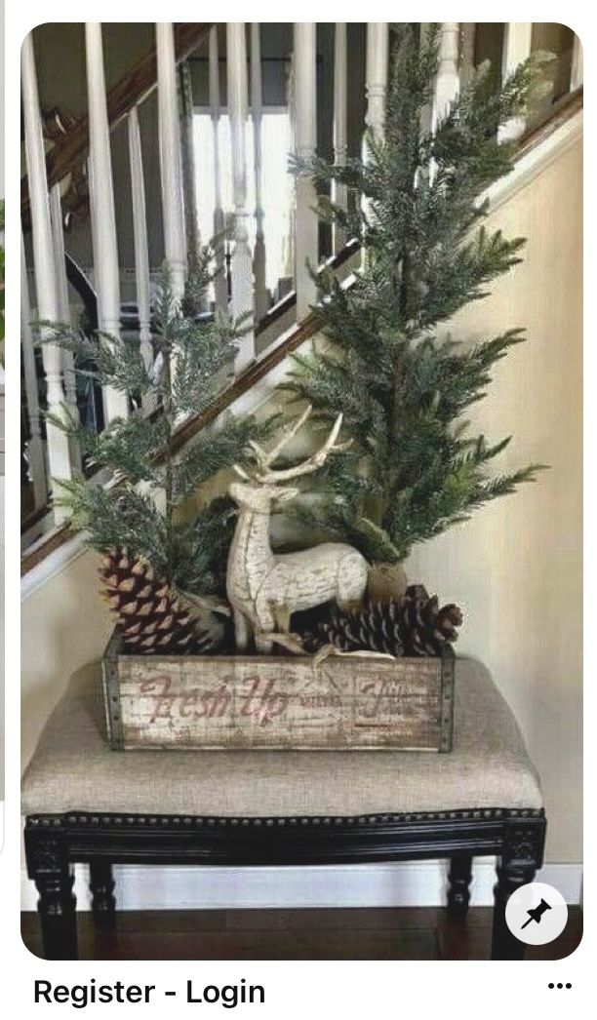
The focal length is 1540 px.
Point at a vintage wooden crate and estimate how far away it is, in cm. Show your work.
Location: (278, 701)
Endpoints: (106, 697), (452, 704)
Size in pixels = √((452 - 106)² + (704 - 697)²) = 346 px
Real size ≈ 46.4 cm
Depth = focal length × real size / size in pixels = 1540 × 46.4 / 346 = 206.5 cm
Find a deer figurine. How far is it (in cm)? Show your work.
Location: (286, 572)
Endpoints: (280, 644), (308, 407)
Size in pixels = √((308 - 280)² + (644 - 407)²) = 239 px
Real size ≈ 32.5 cm
Depth = focal length × real size / size in pixels = 1540 × 32.5 / 239 = 209.4 cm
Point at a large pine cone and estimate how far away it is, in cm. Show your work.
Location: (392, 627)
Endpoints: (304, 636), (461, 619)
Size in pixels = √((461 - 304)² + (636 - 619)²) = 158 px
Real size ≈ 21.2 cm
Depth = focal length × real size / size in pixels = 1540 × 21.2 / 158 = 206.6 cm
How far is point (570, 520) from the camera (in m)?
2.16
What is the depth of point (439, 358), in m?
2.16
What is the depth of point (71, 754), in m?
2.07
